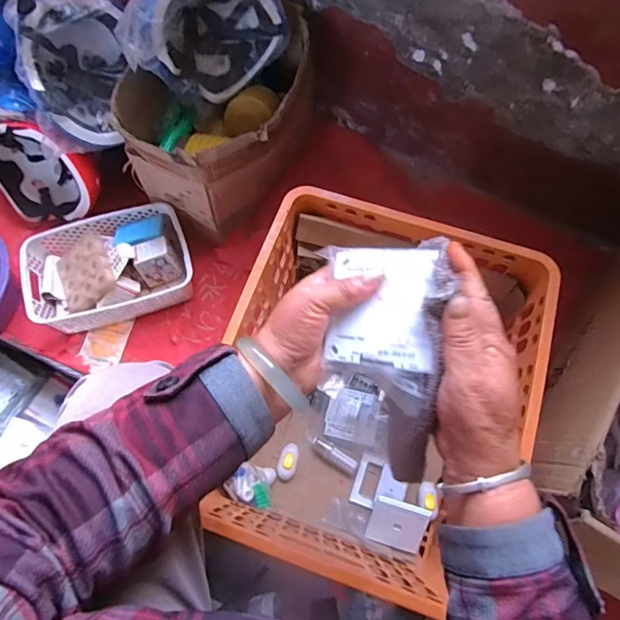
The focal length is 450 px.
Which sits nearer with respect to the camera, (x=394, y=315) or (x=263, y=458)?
(x=394, y=315)

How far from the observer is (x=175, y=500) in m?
0.31

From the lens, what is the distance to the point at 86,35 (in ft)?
2.74

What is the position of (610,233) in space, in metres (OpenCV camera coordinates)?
(0.598, -0.151, 0.907)

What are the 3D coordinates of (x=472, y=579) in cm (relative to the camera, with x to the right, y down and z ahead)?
(10.1, 16.8, 28.1)

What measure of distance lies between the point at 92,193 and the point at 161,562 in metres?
0.75

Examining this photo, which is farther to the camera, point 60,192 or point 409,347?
point 60,192

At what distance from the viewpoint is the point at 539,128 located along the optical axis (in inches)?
32.11

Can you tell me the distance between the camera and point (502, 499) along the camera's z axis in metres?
0.28

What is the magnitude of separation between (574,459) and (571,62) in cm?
57.8

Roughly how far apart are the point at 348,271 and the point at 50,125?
2.271 feet

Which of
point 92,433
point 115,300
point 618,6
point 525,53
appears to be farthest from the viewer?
point 115,300

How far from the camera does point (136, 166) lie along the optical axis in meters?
0.83

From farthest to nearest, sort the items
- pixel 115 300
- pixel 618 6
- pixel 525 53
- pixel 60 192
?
pixel 60 192 > pixel 115 300 > pixel 525 53 > pixel 618 6

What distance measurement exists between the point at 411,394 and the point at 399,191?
74.6 centimetres

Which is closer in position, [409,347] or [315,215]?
[409,347]

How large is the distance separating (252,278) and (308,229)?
133 millimetres

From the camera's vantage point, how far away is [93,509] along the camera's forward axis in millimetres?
287

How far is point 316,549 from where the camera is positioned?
52.8 cm

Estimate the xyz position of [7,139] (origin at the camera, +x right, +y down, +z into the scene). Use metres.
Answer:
(-0.586, -0.329, 0.881)

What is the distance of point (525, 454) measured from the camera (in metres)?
0.53

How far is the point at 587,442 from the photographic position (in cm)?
52.8

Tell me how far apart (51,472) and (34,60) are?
757 mm
